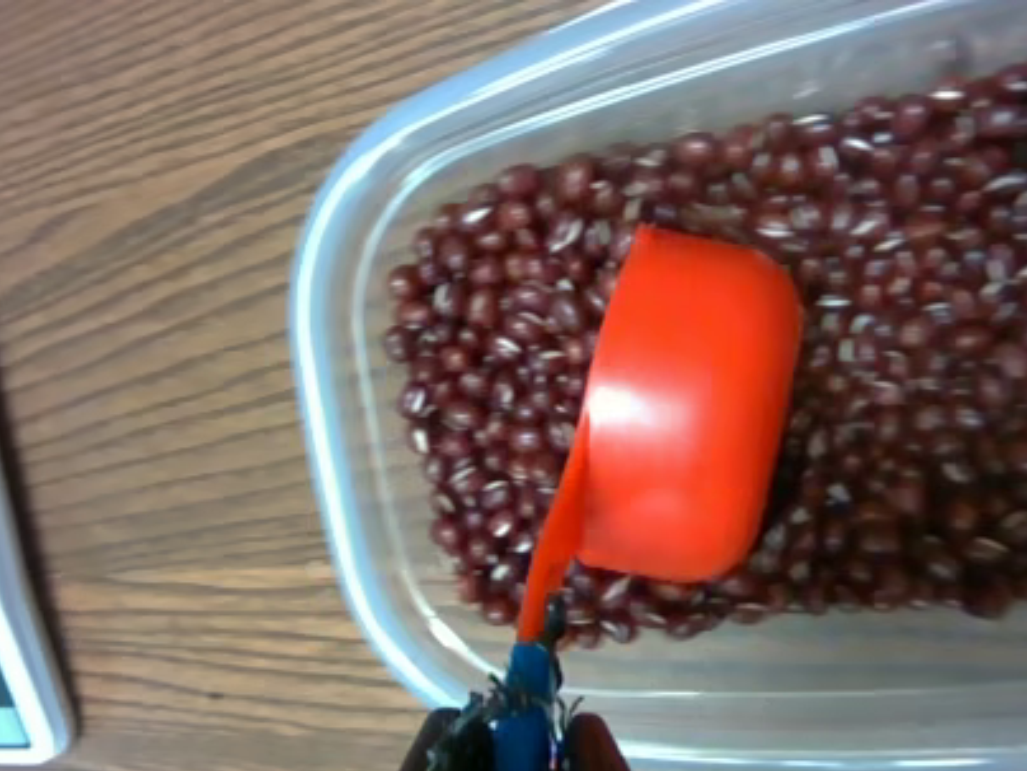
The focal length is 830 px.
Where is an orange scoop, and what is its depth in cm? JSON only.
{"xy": [664, 479], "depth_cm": 13.6}
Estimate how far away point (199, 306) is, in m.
0.247
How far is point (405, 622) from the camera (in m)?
0.153
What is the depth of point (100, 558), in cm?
27.9
